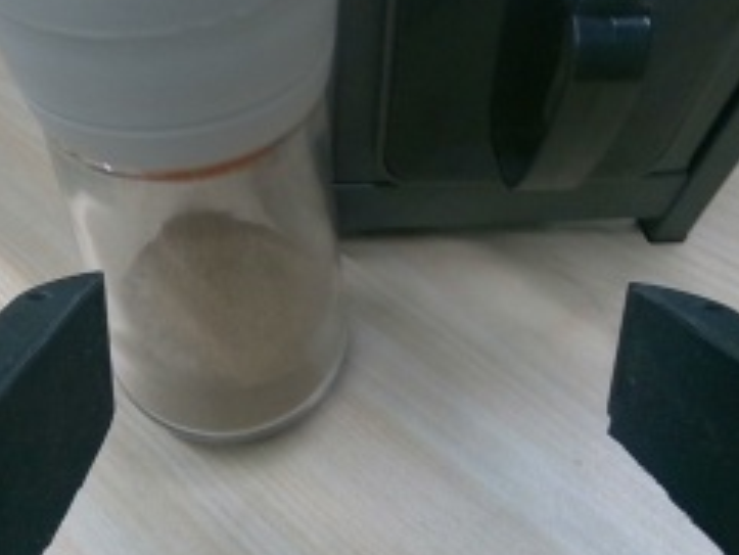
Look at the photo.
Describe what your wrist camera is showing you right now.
A clear container with a grey lid, partly filled with a brownish powder, stands on a pale wood-grain surface. Behind it to the right is a dark, boxy object with a handle on its front. The dark jaws of my gripper are visible at the left and right edges.

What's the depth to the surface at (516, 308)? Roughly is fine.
around 21 cm

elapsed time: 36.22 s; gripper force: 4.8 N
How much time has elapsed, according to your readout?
36.22 s

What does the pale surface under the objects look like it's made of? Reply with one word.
Wood

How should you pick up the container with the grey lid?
Grip its sides gently, keeping it upright.

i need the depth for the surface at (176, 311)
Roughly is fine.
around 14 cm

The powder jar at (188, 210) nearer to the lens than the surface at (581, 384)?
yep

